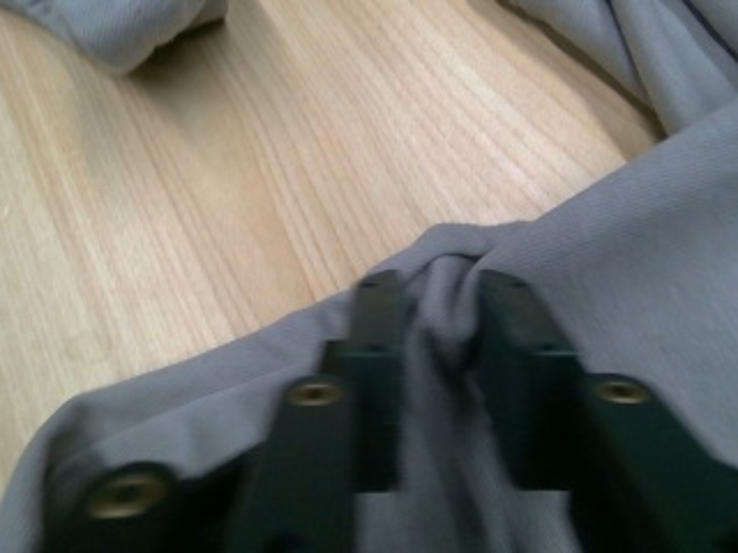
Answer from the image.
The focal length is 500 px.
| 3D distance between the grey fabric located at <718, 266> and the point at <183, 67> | 149mm |
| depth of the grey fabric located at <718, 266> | 97mm |
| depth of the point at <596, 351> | 93mm |
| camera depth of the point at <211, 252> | 131mm |
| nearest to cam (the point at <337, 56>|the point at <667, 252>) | the point at <667, 252> |
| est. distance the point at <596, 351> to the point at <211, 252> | 94mm |
